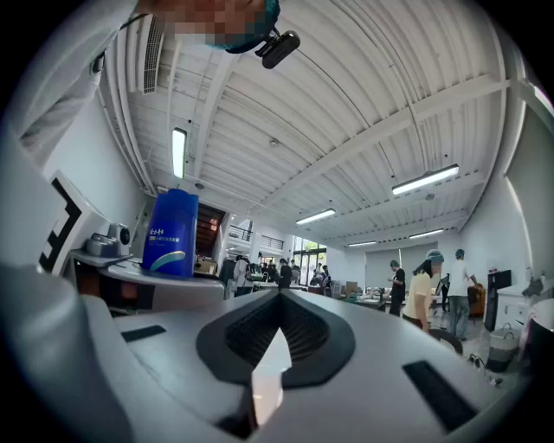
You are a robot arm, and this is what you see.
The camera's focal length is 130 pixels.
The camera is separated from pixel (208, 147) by 1.847 m.
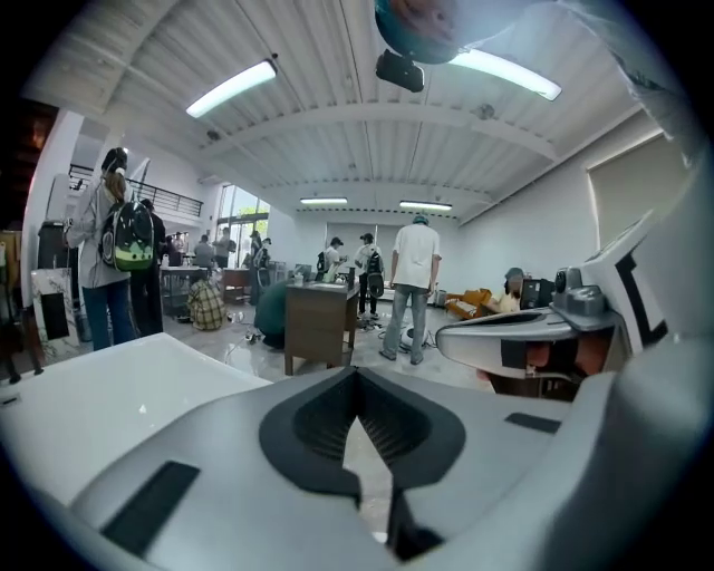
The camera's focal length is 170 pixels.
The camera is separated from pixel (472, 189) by 2.864 m.
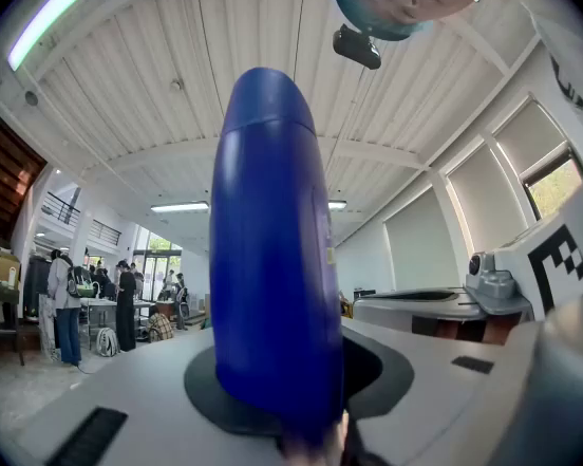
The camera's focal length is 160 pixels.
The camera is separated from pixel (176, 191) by 2.566 m.
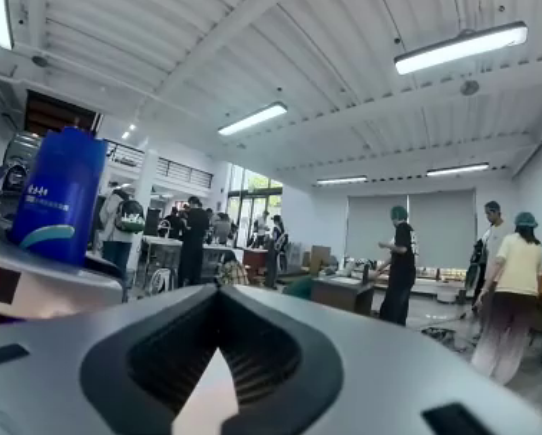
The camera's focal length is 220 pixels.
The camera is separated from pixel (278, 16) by 1.353 m.
